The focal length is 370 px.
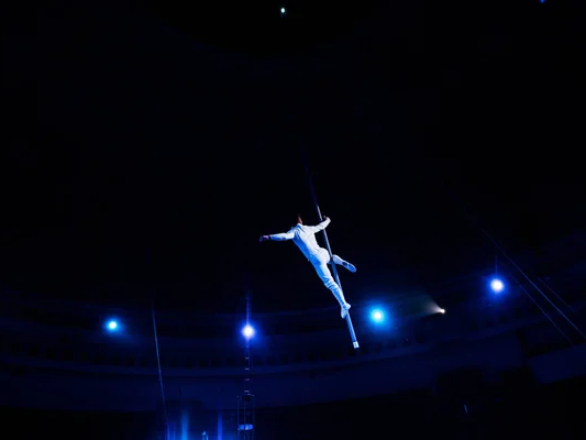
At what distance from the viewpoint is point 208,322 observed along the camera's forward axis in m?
16.1

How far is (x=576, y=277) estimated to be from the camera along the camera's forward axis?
13552mm

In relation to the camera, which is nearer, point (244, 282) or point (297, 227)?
point (297, 227)

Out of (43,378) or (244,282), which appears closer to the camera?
(43,378)

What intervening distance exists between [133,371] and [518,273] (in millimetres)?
14845

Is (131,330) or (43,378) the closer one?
(43,378)

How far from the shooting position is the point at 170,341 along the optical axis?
1502cm

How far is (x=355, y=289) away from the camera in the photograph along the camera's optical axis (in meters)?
16.4

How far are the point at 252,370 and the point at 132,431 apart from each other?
15.3ft

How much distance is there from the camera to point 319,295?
16.5 metres

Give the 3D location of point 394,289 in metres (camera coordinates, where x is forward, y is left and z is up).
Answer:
(16.33, -4.40, -3.06)

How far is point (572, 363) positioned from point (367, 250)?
7.30 meters

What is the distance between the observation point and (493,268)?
14.6m

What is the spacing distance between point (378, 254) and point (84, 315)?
1190 cm

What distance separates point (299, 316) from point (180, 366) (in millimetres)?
5375

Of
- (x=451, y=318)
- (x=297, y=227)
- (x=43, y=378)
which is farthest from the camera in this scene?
(x=451, y=318)

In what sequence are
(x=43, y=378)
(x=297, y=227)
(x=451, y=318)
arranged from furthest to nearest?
(x=451, y=318) → (x=43, y=378) → (x=297, y=227)

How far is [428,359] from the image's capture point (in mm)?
14466

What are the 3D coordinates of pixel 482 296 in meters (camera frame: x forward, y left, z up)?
(14.68, -7.34, -2.99)

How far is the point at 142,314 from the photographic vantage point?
15060mm

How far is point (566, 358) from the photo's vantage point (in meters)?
12.2

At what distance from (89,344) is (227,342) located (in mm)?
5289

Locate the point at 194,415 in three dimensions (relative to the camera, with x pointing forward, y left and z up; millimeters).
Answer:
(13620, 3683, -7267)
